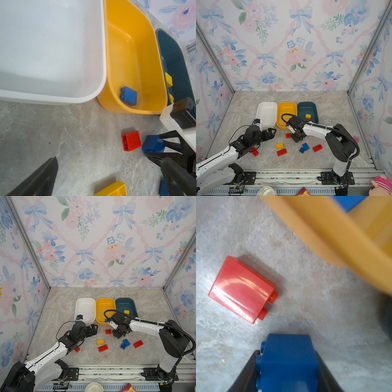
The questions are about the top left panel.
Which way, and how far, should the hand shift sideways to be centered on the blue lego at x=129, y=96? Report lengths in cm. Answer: It's 4.5 cm right.
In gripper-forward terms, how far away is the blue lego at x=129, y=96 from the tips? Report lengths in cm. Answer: Roughly 16.3 cm ahead of the tips.
